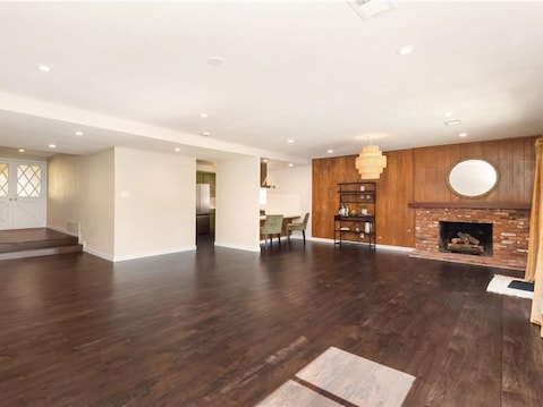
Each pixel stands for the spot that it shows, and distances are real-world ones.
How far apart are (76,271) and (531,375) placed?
5.74 m

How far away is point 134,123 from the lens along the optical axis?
4.69 m

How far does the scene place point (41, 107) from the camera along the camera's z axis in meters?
3.60

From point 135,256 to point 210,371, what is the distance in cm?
466

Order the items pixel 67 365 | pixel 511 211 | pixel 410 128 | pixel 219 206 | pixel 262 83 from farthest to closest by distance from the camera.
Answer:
1. pixel 219 206
2. pixel 511 211
3. pixel 410 128
4. pixel 262 83
5. pixel 67 365

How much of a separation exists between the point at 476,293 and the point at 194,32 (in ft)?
15.7

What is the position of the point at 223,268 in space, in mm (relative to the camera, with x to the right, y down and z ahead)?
(-891, 1175, 5534)

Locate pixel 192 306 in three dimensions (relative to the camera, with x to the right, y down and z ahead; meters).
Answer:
(-0.93, 1.20, 3.49)

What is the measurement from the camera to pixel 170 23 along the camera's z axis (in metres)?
2.15

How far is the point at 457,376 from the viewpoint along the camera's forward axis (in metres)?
2.38

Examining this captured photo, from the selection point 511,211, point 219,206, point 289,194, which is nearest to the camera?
point 511,211

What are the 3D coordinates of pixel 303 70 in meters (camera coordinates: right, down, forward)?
(0.29, -1.30, 3.09)

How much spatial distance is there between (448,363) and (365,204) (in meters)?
6.33

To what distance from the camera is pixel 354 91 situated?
372cm

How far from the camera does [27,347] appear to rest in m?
2.35

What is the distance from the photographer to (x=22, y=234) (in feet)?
23.6

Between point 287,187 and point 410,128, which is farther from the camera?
point 287,187

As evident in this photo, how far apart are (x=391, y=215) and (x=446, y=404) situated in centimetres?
653

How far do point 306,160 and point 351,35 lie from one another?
22.5 feet

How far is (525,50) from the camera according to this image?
2.92 meters

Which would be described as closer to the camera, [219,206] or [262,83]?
[262,83]

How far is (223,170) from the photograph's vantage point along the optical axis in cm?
815

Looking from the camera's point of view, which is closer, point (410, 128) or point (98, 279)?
point (98, 279)
